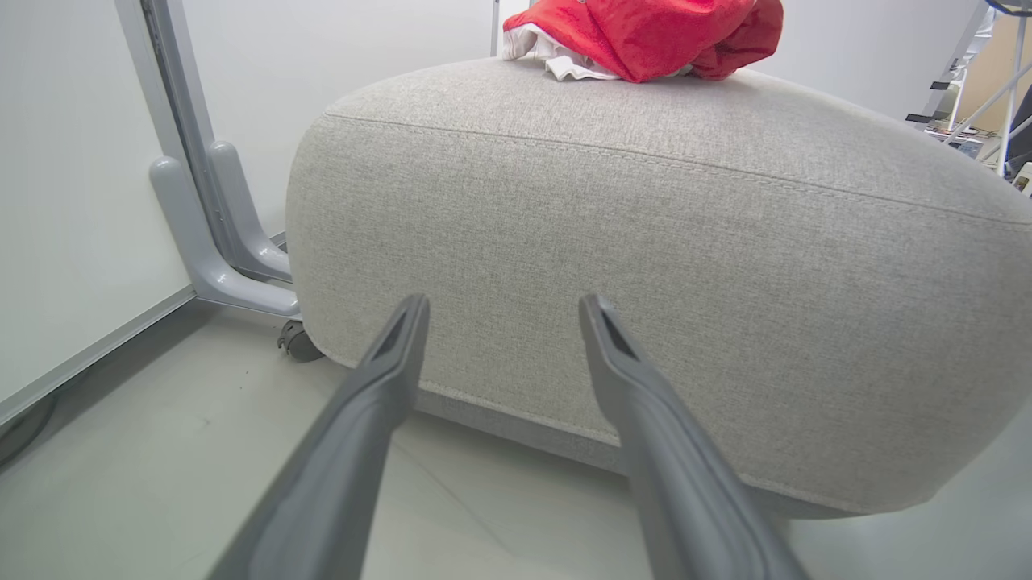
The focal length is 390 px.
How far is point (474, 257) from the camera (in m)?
0.26
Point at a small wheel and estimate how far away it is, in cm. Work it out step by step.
Position in the image: (295, 341)
Edges: (283, 326), (308, 361)
Span in pixels = sqrt((308 - 283)^2 + (361 - 326)^2) = 43 px
Real span ≈ 5.6 cm
Distance from the camera = focal length * real span / span in pixels = 390 * 5.6 / 43 = 50.8 cm
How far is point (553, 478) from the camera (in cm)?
40.6
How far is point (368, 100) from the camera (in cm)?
29.6
